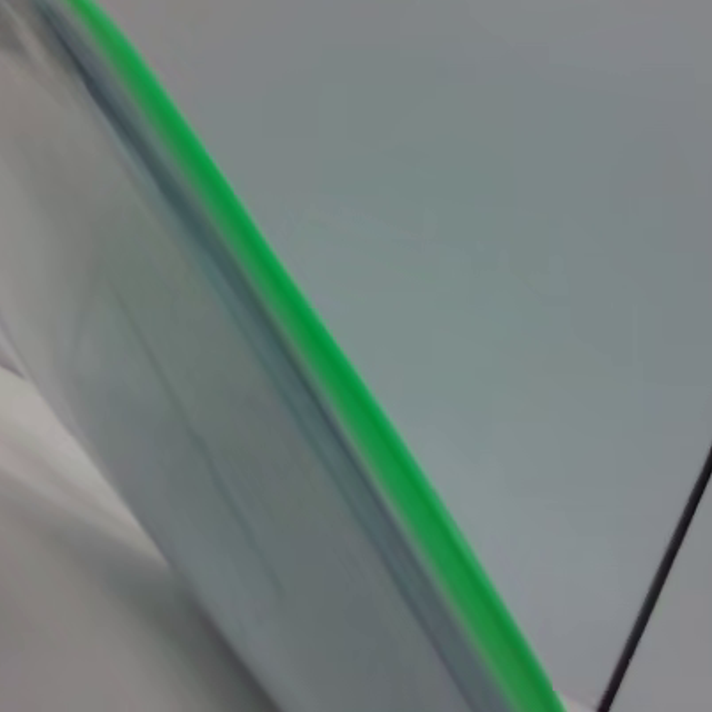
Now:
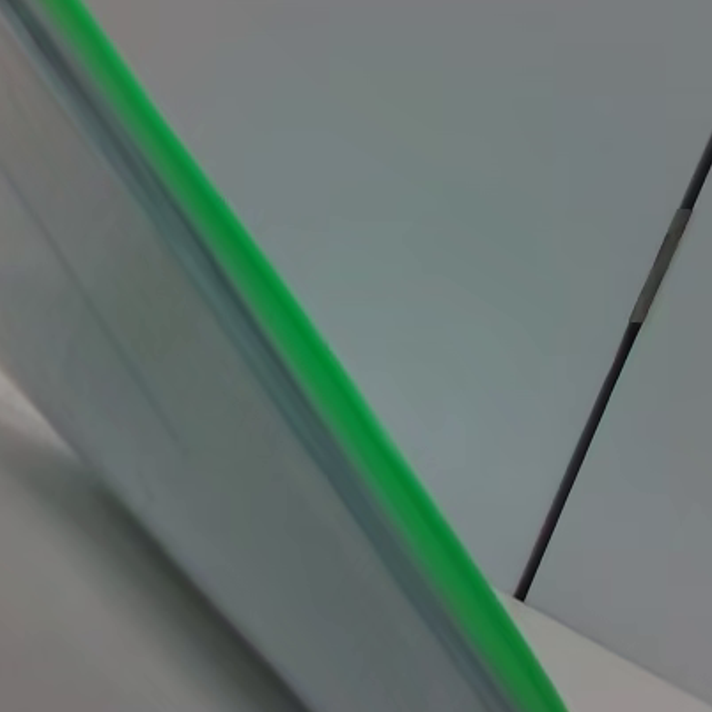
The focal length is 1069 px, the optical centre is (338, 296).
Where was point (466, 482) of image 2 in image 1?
[546, 594]
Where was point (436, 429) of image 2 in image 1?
[515, 538]
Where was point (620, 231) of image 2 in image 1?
[706, 342]
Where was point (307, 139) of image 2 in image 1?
[385, 243]
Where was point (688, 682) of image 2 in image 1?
out of view
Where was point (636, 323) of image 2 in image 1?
out of view
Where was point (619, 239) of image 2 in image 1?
[704, 350]
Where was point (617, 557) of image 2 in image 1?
[705, 677]
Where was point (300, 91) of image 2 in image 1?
[379, 196]
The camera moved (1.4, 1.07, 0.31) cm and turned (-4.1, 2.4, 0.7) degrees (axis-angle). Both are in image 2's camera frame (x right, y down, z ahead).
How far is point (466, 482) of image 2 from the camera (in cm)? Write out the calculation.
In image 1: (546, 594)
Lens distortion: small
With the camera's turn undone = (546, 594) rotated by (4.1, -2.4, -0.7) degrees = (500, 509)
Shift in x = 500 - 466 = 34 px
Pixels from centre = 500 - 338 = 162 px
Depth = (focal length * move right - pixels from centre * move ahead) / shift = (1069 * 1.4 - 162 * 0.31) / 34 = (1496.6 - 50.22) / 34 = 1446.38 / 34 = 42.5 cm
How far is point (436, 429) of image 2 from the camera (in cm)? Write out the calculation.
In image 1: (515, 538)
Lens distortion: small
With the camera's turn undone = (515, 538) rotated by (4.1, -2.4, -0.7) degrees = (470, 456)
Shift in x = 470 - 436 = 34 px
Pixels from centre = 470 - 338 = 132 px
Depth = (focal length * move right - pixels from centre * move ahead) / shift = (1069 * 1.4 - 132 * 0.31) / 34 = (1496.6 - 40.92) / 34 = 1455.68 / 34 = 42.8 cm
